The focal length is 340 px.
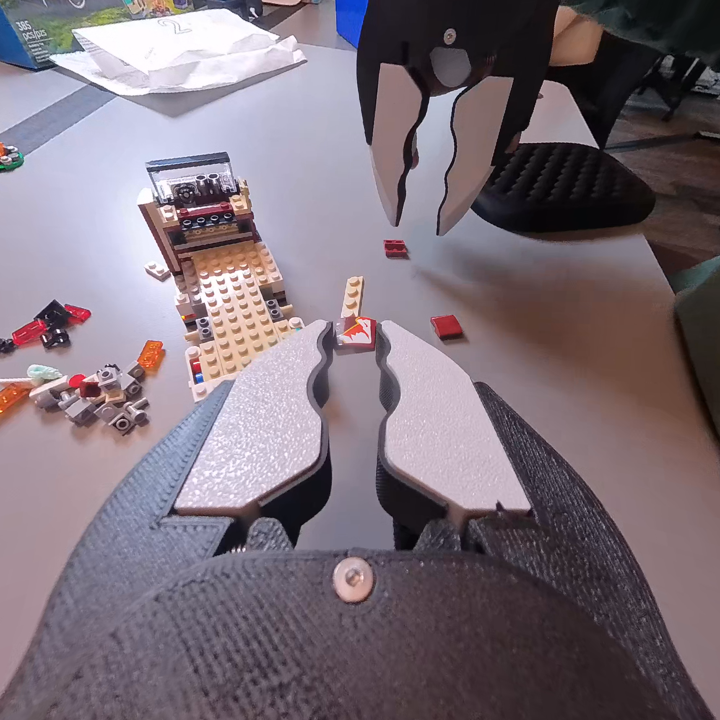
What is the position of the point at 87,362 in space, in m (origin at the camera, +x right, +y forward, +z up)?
(-0.153, 0.188, -0.001)

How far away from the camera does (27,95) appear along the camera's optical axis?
35.8cm

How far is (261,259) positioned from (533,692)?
0.223m

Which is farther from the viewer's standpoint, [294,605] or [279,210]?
[279,210]

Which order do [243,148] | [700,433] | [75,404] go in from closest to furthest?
[75,404]
[700,433]
[243,148]

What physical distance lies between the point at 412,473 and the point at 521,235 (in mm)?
288

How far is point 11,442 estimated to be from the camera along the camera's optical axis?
0.529 feet

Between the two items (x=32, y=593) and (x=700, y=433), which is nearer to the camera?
(x=32, y=593)

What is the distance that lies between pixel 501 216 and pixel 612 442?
196 millimetres

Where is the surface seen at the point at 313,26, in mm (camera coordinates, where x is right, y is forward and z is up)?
(-106, 738, 759)

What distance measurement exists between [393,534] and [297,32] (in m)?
0.969

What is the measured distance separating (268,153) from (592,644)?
1.308ft

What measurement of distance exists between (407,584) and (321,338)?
7.8cm

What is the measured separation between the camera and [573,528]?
0.204 ft

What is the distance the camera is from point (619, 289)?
0.262 metres

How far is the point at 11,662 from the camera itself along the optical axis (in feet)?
0.399

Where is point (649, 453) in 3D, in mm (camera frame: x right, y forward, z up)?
(158, 189, -50)

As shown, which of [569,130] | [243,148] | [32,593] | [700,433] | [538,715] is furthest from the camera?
[569,130]

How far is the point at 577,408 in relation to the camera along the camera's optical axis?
201 mm

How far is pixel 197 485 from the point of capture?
67 millimetres

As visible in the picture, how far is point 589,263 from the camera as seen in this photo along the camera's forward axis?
0.908ft

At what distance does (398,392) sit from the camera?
0.305 ft

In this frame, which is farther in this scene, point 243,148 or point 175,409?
point 243,148
